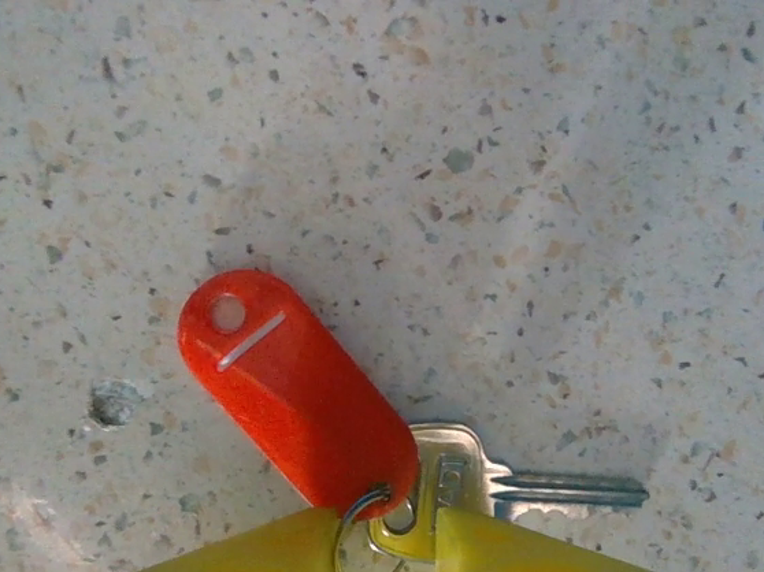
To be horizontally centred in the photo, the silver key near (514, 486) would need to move left.
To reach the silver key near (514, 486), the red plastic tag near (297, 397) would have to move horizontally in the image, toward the right.
